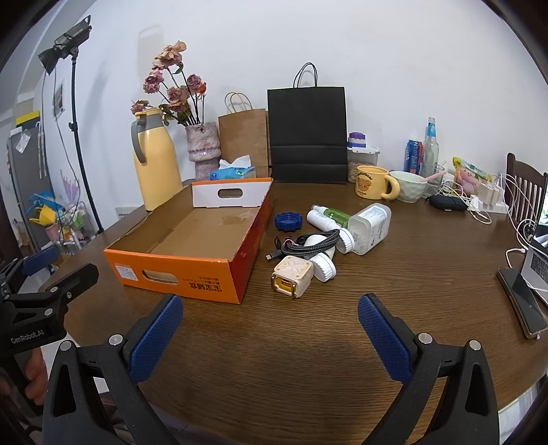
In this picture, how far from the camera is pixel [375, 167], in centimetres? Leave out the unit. 55.5
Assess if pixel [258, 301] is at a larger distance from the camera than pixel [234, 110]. Nope
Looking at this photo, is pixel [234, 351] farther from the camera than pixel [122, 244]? Nope
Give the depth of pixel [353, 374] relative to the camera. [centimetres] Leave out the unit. 15.8
